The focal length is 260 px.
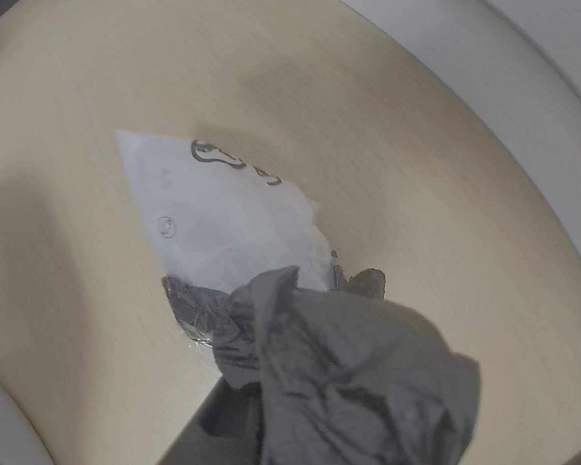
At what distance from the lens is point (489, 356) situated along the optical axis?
15.0 centimetres

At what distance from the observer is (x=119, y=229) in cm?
16.0

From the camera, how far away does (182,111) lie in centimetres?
17.6

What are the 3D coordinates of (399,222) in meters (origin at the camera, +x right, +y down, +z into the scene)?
(0.071, -0.006, 0.165)

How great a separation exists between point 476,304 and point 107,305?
0.25 meters

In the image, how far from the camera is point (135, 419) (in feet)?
0.46

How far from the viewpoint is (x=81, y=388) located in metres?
0.14

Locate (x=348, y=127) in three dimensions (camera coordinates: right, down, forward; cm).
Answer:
(4.2, -7.4, 17.6)

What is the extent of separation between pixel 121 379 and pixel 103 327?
36 mm

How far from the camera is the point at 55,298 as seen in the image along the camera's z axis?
0.494 ft

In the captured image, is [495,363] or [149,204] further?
[495,363]

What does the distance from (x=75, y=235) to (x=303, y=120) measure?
0.19 m

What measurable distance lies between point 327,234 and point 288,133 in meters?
0.07

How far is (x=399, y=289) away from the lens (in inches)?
6.20

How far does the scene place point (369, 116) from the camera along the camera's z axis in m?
0.18

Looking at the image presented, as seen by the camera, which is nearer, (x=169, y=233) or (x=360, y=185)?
(x=169, y=233)

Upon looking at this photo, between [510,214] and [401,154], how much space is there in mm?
102

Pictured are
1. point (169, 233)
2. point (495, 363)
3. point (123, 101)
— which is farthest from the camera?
point (123, 101)

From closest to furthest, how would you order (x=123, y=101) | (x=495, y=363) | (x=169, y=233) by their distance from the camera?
(x=169, y=233), (x=495, y=363), (x=123, y=101)

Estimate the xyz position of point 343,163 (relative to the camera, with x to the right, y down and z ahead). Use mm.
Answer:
(36, -46, 171)

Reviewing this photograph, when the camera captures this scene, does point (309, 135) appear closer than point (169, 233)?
No

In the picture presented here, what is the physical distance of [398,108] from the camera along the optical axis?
181 mm
